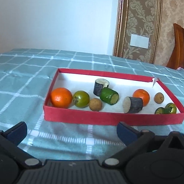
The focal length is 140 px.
<question>What is the direct line distance between the red tray located at (112, 118) and point (58, 27) in m? A rough figure will do.</question>
<answer>0.81 metres</answer>
<question>What's the distance from my viewpoint to the red tray located at (112, 118) in m? A rough figure will do.</question>
<answer>The red tray located at (112, 118) sits about 0.23 metres away.</answer>
<question>Depth to point (165, 61), please. Answer in m. A rough figure will do.</question>
<answer>Somewhere near 1.16 metres.</answer>
<question>How far is point (59, 68) to point (165, 61) in m? A rough figure will do.</question>
<answer>About 1.15 metres, straight-line.</answer>
<question>Tell me the distance from the camera to point (58, 27). Answer in m. A rough figure will do.</question>
<answer>Somewhere near 0.83 metres.</answer>
<question>does the camera sit more than 0.4 metres from point (64, 66)
Return a boolean.</question>
<answer>true</answer>
<question>Which of point (41, 29) and point (6, 80) is at the front, depth-wise?</question>
<answer>Point (6, 80), I think.</answer>
<question>In this image, is point (59, 68) over 0.9 metres away from the camera? Return a boolean.</question>
<answer>false</answer>
